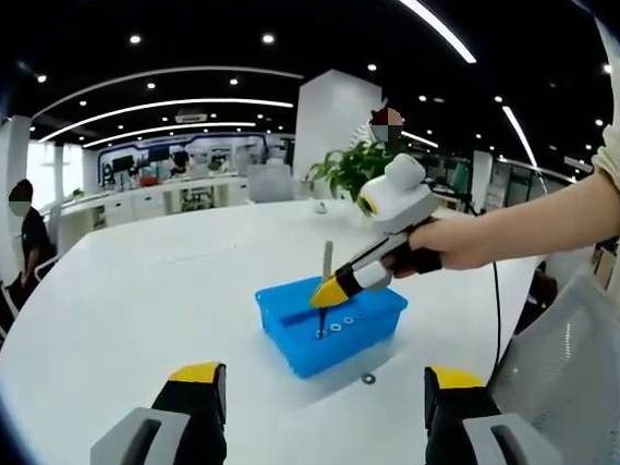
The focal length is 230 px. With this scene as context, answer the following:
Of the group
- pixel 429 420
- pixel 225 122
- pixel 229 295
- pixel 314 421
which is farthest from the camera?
pixel 225 122

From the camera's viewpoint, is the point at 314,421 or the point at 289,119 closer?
the point at 314,421

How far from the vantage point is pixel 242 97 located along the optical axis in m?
4.07

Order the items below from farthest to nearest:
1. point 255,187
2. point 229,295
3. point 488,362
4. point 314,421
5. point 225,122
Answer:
point 225,122, point 255,187, point 229,295, point 488,362, point 314,421

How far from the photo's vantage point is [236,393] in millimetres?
185

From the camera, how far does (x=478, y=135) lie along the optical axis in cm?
375.6

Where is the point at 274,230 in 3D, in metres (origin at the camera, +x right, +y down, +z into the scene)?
(-0.116, -0.008, 0.739)

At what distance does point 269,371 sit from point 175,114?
5849 millimetres

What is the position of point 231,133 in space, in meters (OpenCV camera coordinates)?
(-1.871, -2.368, 4.878)

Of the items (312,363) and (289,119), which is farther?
(289,119)

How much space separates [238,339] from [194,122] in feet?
18.59

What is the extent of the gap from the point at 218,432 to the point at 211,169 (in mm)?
5134

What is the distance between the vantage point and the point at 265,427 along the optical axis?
15.1 cm

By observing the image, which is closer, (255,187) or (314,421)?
(314,421)

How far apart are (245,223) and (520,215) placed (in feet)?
2.54

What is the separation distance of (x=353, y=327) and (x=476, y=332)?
225 millimetres

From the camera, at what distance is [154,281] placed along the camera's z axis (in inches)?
15.26

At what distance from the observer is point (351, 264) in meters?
0.28

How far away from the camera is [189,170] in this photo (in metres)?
4.10

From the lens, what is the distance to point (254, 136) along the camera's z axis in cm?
499.9

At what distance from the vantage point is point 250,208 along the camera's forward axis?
105.9 centimetres

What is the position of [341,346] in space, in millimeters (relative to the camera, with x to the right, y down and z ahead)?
(33, 122, 224)

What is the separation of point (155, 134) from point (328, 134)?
4389mm
